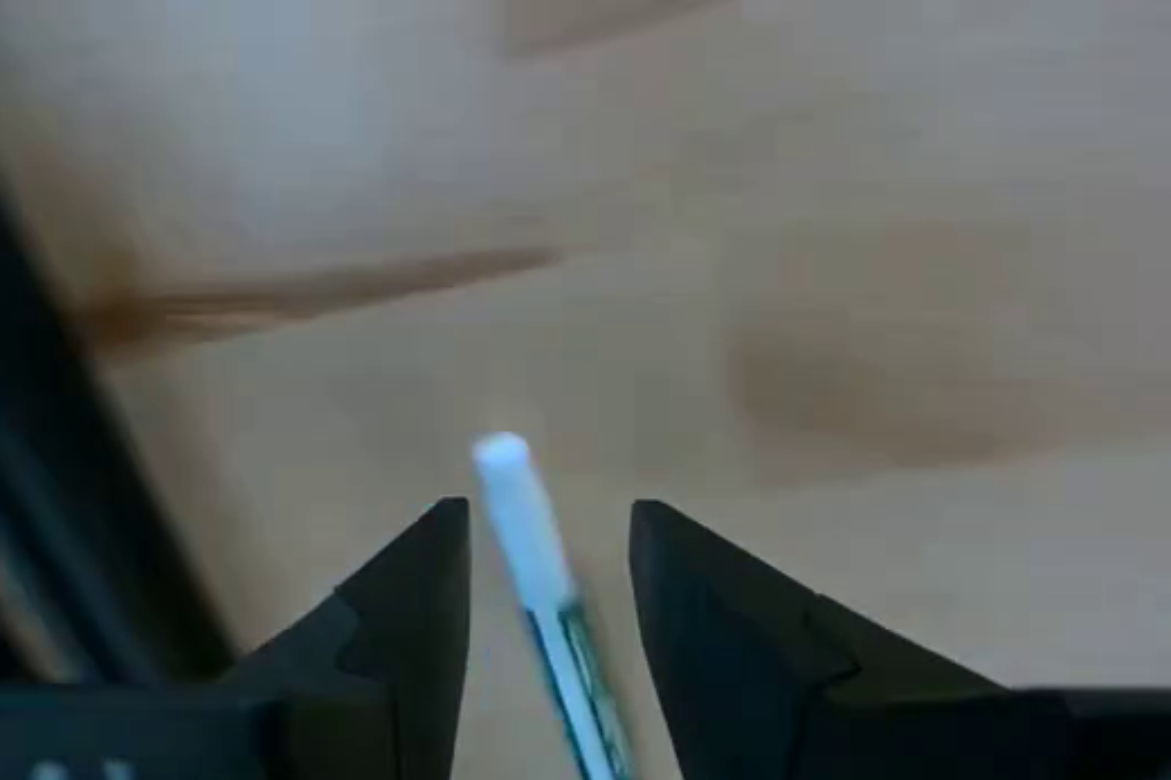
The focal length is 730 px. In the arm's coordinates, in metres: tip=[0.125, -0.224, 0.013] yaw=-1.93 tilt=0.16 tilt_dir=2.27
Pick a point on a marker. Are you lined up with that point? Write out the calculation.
Marker: pixel (518, 502)
Spot straight below the gripper: (562, 466)
Offset right in the image ≈ -0.008 m
Offset up in the image ≈ -0.008 m
Image right, in the arm's axes = (cos(yaw), sin(yaw)) = (cos(-1.93), sin(-1.93)) = (-0.352, -0.936)
Image up, in the arm's axes = (-sin(yaw), cos(yaw)) = (0.936, -0.352)
Move = offset right × image right + offset up × image up = -0.008 × (-0.352, -0.936) + (-0.008) × (0.936, -0.352) = (-0.005, 0.010) m
Target = tip + move = (0.125, -0.224) + (-0.005, 0.010) = (0.120, -0.214) m
Length of the move = √((-0.005)² + 0.010²) = 0.011 m
Lined up (within 0.02 m)? 0.011 < 0.02, so yes
